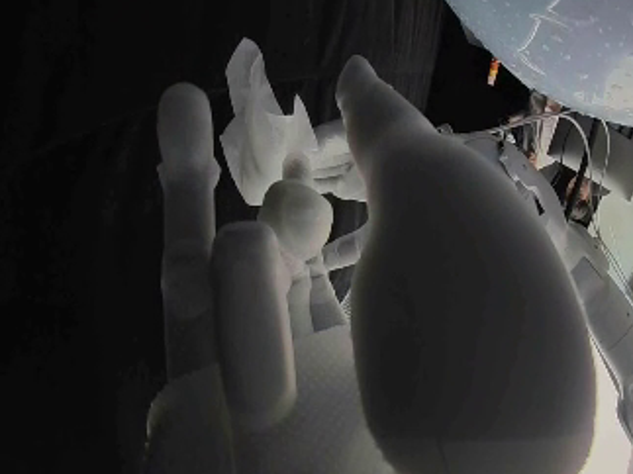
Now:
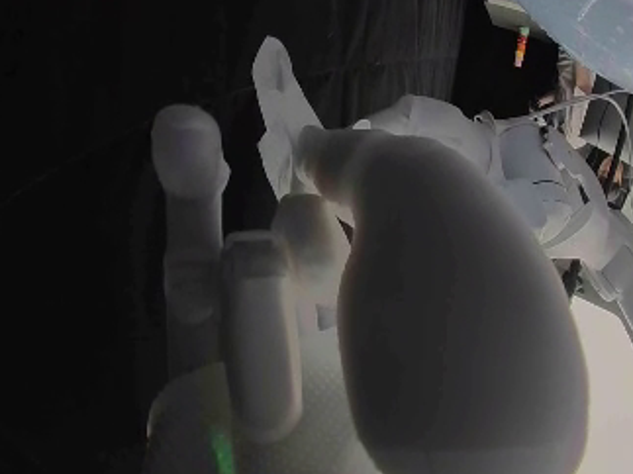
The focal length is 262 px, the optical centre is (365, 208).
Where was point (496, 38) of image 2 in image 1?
[471, 56]
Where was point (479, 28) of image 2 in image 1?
[454, 46]
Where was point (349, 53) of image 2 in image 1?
[324, 62]
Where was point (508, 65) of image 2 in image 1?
[482, 83]
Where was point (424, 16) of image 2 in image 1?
[400, 30]
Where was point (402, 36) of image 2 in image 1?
[377, 48]
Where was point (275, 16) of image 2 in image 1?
[251, 21]
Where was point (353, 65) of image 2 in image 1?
[327, 74]
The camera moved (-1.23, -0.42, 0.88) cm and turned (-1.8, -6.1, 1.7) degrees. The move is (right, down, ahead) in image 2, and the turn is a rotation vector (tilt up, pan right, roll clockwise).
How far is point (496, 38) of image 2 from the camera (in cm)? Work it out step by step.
Same point in image 1: (471, 56)
Lens distortion: too large to triangulate
Depth ≈ 209.8 cm
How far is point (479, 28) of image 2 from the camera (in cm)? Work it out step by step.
Same point in image 1: (454, 46)
Lens distortion: too large to triangulate
Depth ≈ 216.5 cm
